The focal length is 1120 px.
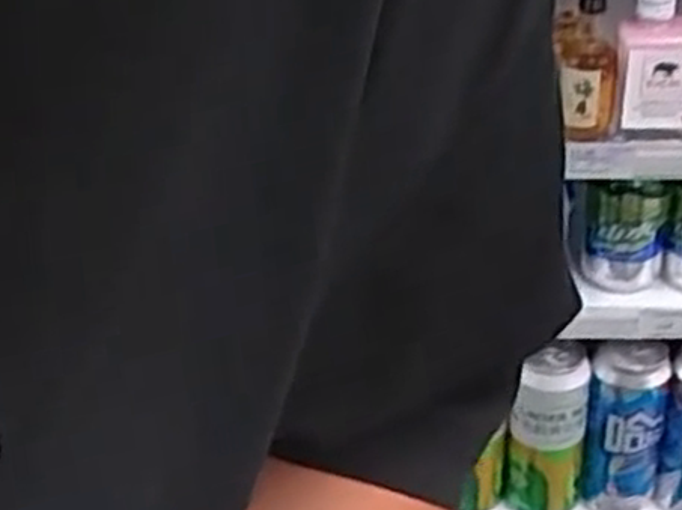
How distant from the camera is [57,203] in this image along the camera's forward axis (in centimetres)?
21.8

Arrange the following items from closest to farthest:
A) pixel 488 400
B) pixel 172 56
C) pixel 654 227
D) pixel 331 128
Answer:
pixel 172 56 → pixel 331 128 → pixel 488 400 → pixel 654 227

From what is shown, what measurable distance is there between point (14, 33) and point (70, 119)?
19 mm

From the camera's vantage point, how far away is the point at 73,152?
0.712 feet

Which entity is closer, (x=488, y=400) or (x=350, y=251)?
(x=350, y=251)

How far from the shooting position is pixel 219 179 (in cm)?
23.8

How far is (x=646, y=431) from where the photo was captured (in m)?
0.907

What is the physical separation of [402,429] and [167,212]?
0.520 ft

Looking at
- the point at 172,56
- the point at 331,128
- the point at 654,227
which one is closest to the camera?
the point at 172,56

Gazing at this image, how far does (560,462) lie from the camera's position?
0.938m

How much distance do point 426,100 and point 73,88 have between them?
0.325 feet

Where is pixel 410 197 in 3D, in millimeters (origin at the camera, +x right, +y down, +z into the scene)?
(18, -15, 286)

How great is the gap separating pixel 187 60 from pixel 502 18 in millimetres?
98

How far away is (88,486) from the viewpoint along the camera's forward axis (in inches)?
9.62

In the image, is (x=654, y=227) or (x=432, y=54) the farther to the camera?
(x=654, y=227)

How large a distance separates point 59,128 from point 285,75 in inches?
2.03

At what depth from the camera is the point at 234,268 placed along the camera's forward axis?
0.251 metres

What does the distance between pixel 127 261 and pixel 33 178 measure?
0.090 ft

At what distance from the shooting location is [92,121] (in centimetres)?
21.7

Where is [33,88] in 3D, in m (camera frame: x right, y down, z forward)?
(-0.056, -0.031, 0.209)

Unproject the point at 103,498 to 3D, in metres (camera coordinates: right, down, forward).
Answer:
(-0.053, 0.054, 0.249)

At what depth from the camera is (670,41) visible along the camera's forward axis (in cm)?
77.9

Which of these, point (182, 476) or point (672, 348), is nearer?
point (182, 476)
